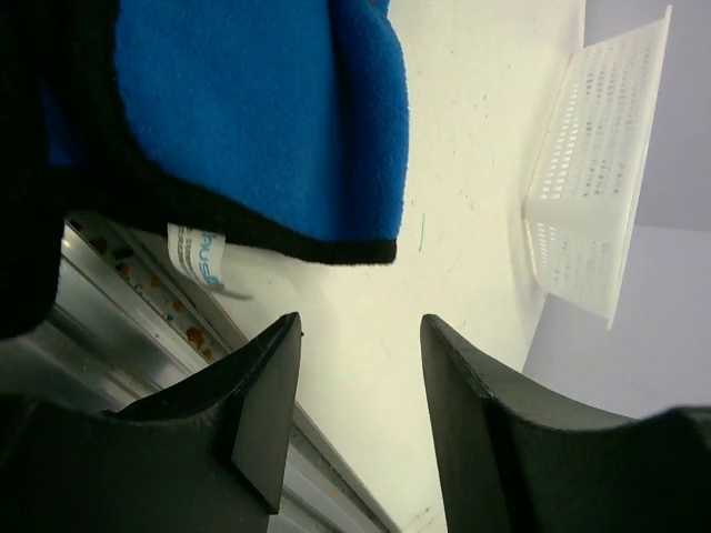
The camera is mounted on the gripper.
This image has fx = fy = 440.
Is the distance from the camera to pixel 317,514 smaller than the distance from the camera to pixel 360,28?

No

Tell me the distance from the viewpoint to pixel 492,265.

43.0 centimeters

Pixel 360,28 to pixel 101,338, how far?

13.1 centimeters

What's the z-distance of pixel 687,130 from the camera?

69.0 centimeters

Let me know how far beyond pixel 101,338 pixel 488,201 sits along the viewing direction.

26.7 centimeters

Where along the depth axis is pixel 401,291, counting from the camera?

27.1 centimeters

